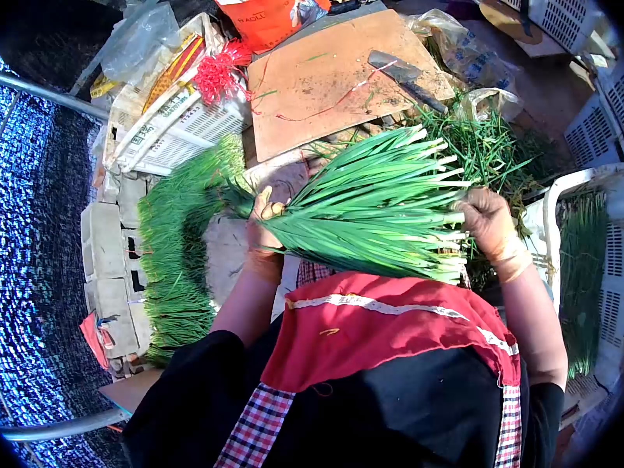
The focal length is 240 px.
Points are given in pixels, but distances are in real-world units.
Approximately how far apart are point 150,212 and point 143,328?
24.57 inches

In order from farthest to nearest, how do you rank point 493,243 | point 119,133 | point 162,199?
point 162,199, point 119,133, point 493,243

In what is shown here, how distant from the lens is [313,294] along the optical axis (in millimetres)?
222

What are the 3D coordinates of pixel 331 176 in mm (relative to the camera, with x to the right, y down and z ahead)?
(29, -84, 346)

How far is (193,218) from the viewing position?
3.182ft

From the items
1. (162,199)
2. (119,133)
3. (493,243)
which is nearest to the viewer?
(493,243)

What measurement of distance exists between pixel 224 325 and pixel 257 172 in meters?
0.707

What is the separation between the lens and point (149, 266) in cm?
107.2

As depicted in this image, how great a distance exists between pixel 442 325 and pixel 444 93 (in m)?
0.532

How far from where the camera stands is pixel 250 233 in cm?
39.1

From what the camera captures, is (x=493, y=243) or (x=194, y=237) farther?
(x=194, y=237)

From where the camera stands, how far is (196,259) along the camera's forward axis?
986 millimetres

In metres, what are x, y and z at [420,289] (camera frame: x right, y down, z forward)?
(0.101, 0.052, 0.203)

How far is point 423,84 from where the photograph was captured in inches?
17.98

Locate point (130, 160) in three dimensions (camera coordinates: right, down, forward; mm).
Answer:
(-743, -296, 743)

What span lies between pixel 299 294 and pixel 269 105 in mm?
603

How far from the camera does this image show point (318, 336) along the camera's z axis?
174 mm

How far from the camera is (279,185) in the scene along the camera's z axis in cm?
89.0

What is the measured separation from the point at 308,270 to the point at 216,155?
774 mm

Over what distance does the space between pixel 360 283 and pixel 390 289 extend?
29 mm

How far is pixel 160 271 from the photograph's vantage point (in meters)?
1.045

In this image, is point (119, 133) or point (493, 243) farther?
point (119, 133)
